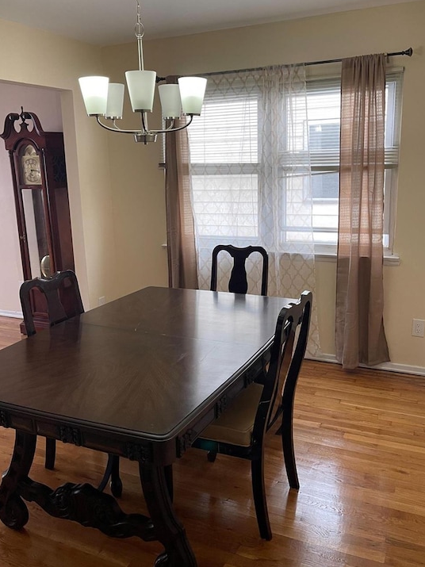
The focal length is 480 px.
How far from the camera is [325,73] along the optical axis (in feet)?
11.0

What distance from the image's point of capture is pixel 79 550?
78.5 inches

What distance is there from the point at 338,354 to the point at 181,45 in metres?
2.70

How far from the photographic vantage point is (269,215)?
3668 millimetres

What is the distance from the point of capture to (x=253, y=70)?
11.5ft

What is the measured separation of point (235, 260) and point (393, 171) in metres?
1.30

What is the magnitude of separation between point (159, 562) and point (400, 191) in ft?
8.87

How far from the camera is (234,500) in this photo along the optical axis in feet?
7.46

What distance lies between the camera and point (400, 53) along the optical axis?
308 centimetres

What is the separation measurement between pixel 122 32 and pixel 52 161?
1.24 meters

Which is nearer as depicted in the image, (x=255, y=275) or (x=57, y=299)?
(x=57, y=299)

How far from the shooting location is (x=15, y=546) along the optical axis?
79.3 inches

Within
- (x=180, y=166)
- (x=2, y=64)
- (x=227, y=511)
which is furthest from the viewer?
(x=180, y=166)

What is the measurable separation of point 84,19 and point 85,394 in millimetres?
2732

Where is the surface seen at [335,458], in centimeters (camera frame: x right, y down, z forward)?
(64, 92, 256)

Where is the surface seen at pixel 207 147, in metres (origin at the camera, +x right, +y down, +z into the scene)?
(-0.04, -1.07, 3.76)

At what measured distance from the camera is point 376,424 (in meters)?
2.88

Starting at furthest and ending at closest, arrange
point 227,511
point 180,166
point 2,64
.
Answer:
1. point 180,166
2. point 2,64
3. point 227,511

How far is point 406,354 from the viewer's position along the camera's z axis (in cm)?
354

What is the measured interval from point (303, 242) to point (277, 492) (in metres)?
1.89

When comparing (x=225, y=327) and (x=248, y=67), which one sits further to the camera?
(x=248, y=67)

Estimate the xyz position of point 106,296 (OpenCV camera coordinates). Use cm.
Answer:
(-97, 12, 441)

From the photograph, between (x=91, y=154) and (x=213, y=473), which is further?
(x=91, y=154)
